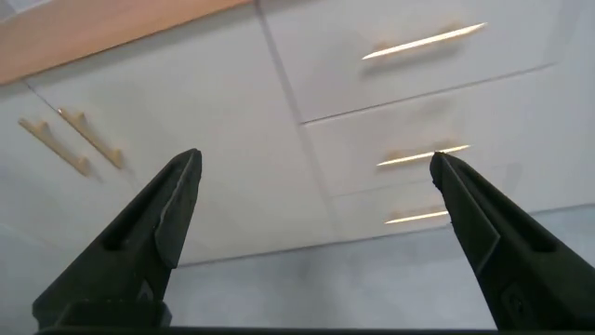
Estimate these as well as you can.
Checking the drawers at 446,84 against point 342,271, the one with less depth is the drawers at 446,84.
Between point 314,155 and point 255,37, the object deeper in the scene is point 314,155.
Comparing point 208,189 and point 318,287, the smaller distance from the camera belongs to point 208,189.
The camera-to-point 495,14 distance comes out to 404 mm.
